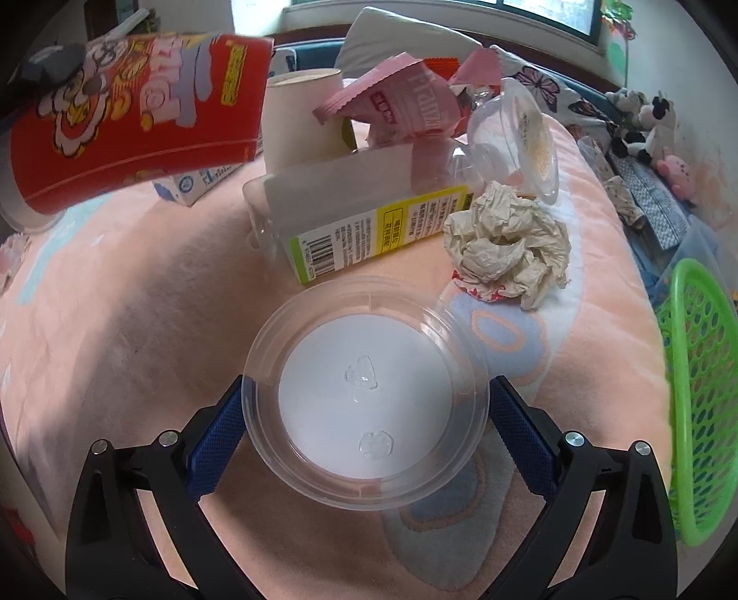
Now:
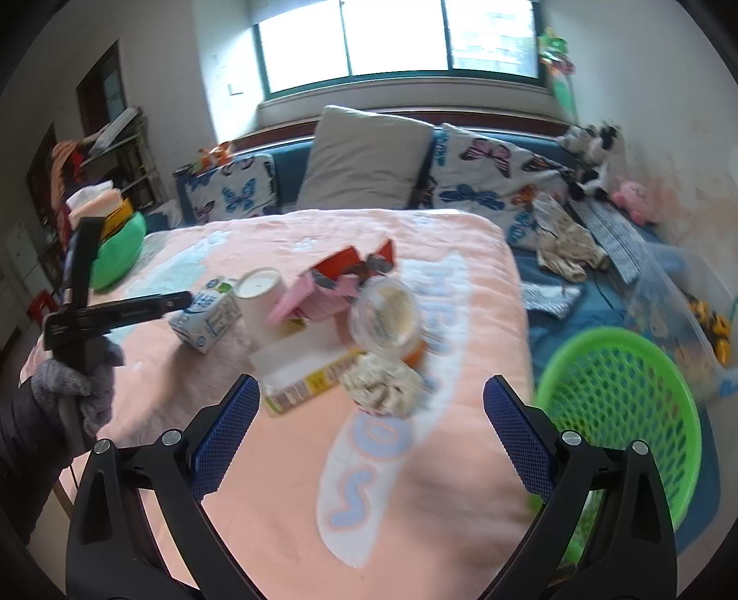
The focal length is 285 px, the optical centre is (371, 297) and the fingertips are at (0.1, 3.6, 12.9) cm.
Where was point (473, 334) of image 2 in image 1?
[584, 222]
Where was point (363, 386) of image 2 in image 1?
[494, 235]
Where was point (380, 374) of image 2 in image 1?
[529, 217]
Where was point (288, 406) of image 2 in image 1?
[327, 272]
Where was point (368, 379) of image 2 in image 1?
[512, 220]
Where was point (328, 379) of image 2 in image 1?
[409, 230]
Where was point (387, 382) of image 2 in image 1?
[528, 238]
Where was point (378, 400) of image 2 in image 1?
[511, 268]
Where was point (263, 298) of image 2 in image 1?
[314, 84]
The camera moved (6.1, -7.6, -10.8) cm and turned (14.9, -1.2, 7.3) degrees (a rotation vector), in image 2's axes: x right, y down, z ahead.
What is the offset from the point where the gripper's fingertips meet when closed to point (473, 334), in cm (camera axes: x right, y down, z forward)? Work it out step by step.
Same point in image 1: (584, 222)
Lens distortion: too large to triangulate
Depth by eye: about 29.5 cm
Right of the camera: about 11.1 cm
Down from the camera: about 4.1 cm
From the fingertips = (right, down, depth) - fingertips = (11.1, 4.1, 29.5) - (0.1, 3.6, 12.9) = (11.0, 0.5, 16.6) cm
Between the fingers? no
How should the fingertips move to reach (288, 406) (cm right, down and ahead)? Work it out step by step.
Same point in image 1: (327, 272)
Lens distortion: too large to triangulate
Depth by eye: about 24.7 cm
Right of the camera: about -7.8 cm
Down from the camera: about 10.3 cm
From the fingertips = (right, down, depth) - fingertips = (-7.8, 10.3, 24.7) - (0.1, 3.6, 12.9) = (-7.9, 6.7, 11.8) cm
Between the fingers? no
